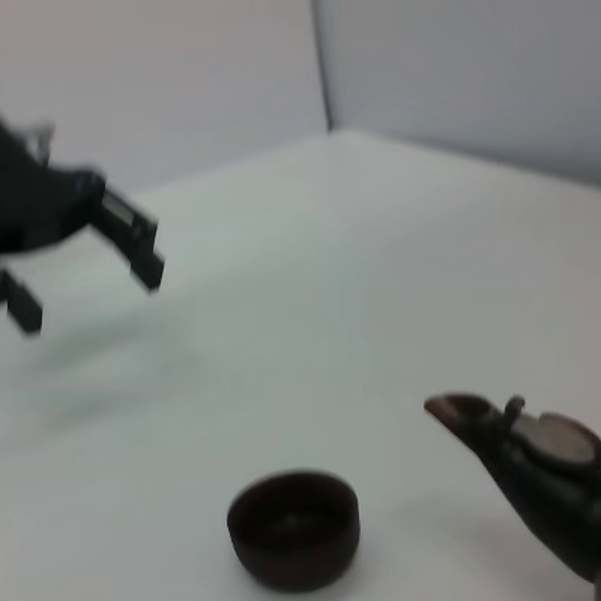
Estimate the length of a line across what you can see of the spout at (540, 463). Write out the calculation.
Real span ≈ 3.3 cm
Edge pixels: (505, 494), (584, 427)
Apparent span = √((584 − 505)² + (494 − 427)²) = 104 px
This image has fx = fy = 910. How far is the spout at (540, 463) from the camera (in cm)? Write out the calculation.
Distance = focal length × real span ÷ apparent span = 910 × 3.3 ÷ 104 = 28.9 cm
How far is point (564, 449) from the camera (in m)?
0.286
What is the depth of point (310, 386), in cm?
48.5
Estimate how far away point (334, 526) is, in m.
0.352
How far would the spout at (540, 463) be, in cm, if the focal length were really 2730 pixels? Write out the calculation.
Distance = focal length × real span ÷ apparent span = 2730 × 3.3 ÷ 104 = 86.6 cm
